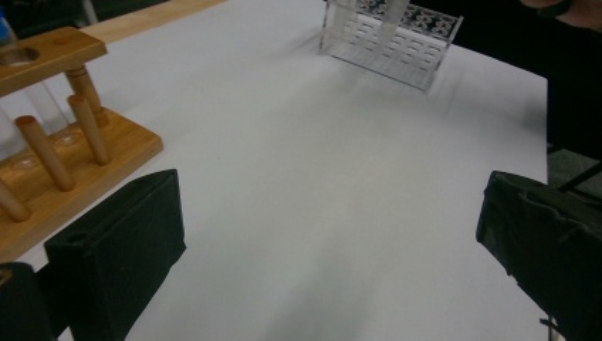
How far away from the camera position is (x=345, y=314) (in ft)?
0.625

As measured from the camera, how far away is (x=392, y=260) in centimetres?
22.0

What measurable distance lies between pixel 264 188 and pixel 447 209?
0.156 meters

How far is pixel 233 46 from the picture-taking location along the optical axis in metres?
0.406

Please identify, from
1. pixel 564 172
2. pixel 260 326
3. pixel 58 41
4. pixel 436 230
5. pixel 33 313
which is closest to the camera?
pixel 33 313

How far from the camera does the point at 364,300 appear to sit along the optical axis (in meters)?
0.198

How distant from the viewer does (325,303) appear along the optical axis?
0.194 meters

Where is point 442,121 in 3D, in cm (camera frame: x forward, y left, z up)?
(35.0, -16.3, 5.6)

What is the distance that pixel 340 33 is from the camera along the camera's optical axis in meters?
0.402

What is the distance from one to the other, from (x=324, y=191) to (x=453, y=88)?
26.7 cm

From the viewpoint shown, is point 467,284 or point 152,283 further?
point 467,284

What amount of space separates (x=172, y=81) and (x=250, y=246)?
8.58 inches

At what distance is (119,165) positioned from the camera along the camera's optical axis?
0.229m

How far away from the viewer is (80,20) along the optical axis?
1589mm

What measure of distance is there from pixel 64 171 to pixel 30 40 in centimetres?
8.7

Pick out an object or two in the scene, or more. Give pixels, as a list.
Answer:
- clear rack [391,39]
- wooden rack [57,142]

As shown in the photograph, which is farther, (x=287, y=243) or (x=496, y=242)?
(x=287, y=243)

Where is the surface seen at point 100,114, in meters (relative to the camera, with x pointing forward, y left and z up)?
(0.245, 0.160, 0.045)
